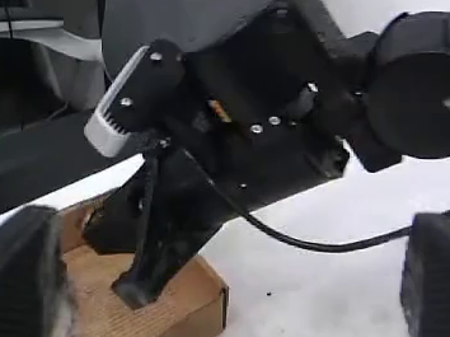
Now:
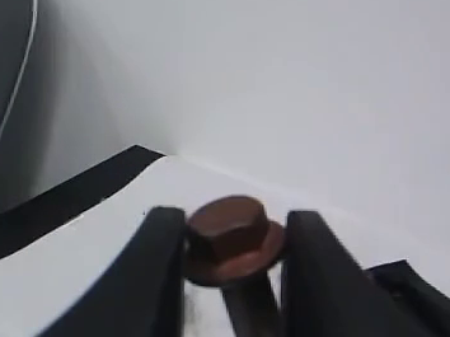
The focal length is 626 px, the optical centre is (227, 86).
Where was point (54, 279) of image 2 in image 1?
hidden
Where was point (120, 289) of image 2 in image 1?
on the gripper
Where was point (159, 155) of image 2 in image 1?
hidden
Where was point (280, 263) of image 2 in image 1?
moved
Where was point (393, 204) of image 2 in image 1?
out of view
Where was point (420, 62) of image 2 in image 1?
out of view
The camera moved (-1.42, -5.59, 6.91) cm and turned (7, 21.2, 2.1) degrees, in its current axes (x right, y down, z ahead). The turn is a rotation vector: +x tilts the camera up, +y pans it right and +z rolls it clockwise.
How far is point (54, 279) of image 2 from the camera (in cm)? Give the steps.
In image 1: hidden, so can't triangulate
Depth by eye: about 61.1 cm
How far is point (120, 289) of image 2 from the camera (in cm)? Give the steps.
In image 1: it moves with the camera, so can't triangulate
Depth by eye: about 8.5 cm
